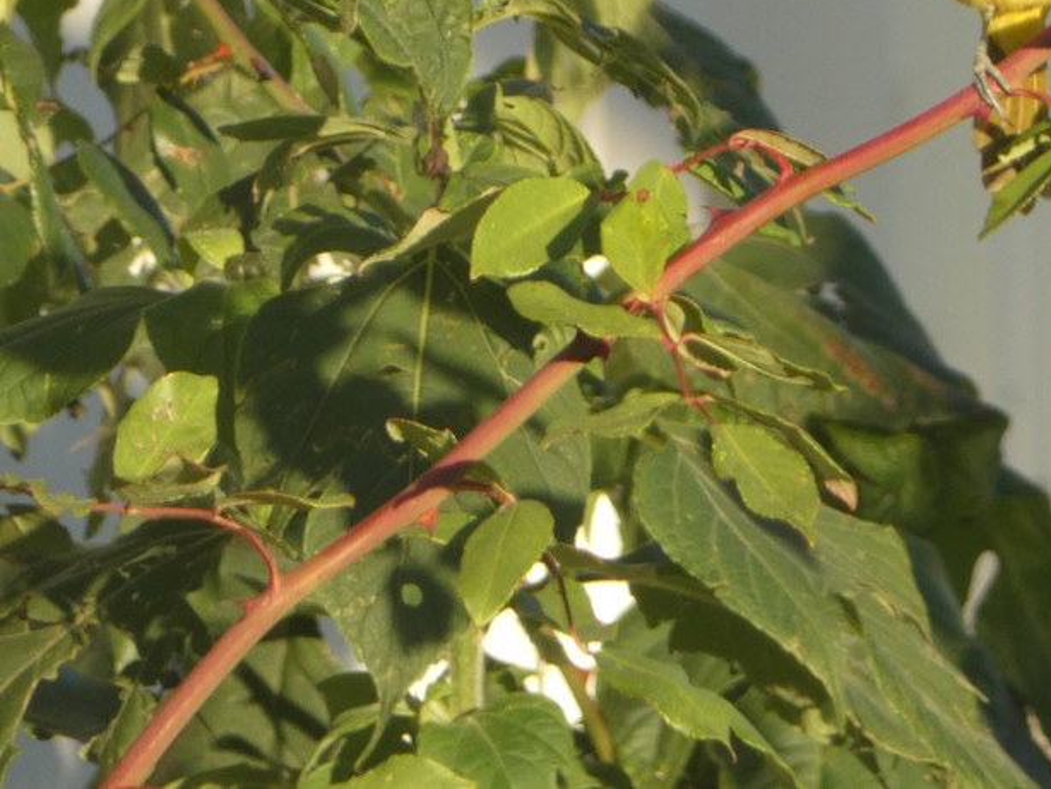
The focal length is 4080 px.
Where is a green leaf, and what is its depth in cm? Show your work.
Location: (394, 372)
Endpoints: (238, 365), (575, 413)
Apparent span = sqrt((575 - 238)^2 + (413 - 365)^2) = 340 px
True span: about 8.7 cm
Distance = focal length * true span / apparent span = 4080 * 8.7 / 340 = 104.4 cm
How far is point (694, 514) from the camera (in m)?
0.988
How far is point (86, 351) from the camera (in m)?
1.114
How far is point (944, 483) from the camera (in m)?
1.334
